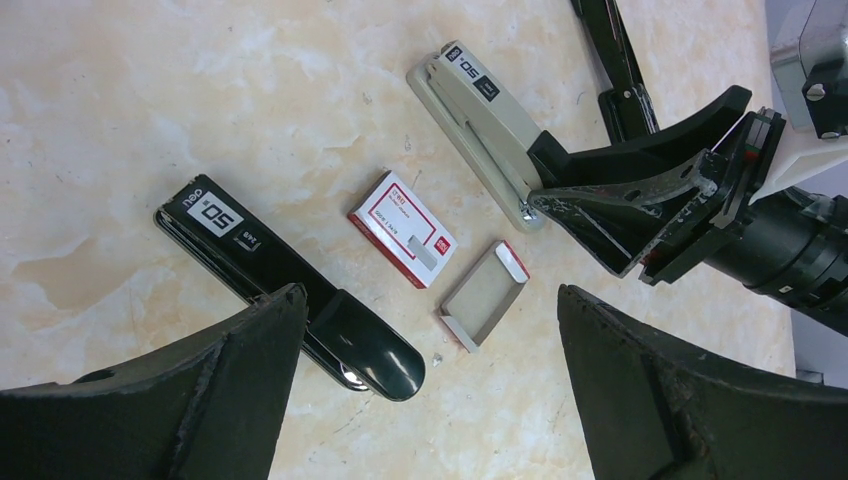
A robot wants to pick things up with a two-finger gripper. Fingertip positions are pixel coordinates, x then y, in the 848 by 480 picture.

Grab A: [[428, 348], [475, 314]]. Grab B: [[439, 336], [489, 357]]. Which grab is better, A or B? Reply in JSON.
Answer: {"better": "A", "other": "slips"}

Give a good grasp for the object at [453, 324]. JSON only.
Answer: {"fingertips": [[443, 350], [466, 320]]}

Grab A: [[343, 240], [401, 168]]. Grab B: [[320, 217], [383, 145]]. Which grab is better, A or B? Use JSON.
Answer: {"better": "A", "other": "misses"}

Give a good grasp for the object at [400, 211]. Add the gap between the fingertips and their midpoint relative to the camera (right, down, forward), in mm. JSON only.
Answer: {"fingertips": [[372, 268], [429, 197]], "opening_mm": 62, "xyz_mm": [-18, -6, 277]}

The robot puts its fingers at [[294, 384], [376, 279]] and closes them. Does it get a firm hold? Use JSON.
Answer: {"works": true}

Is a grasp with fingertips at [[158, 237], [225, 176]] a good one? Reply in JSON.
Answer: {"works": false, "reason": "off_balance"}

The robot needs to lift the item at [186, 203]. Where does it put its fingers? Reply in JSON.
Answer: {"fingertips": [[268, 322], [324, 257]]}

